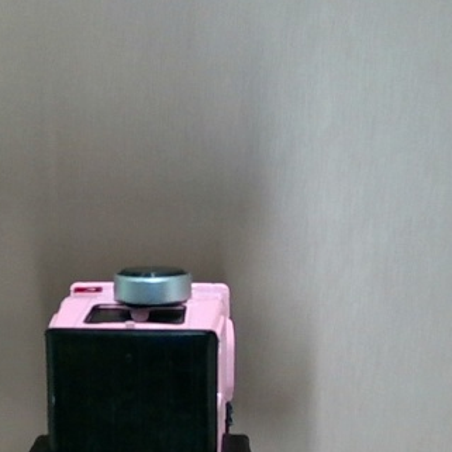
Q1. how long the small grey round disc seen at <147, 286> in real life
Measure in centimetres. A rough figure will do. Spell it out.
A1. Two centimetres.

Q2. I want to know how far the small grey round disc seen at <147, 286> is from the camera. Measure in centimetres. A rough figure will do. Spell it out.
A2. Fourteen centimetres.

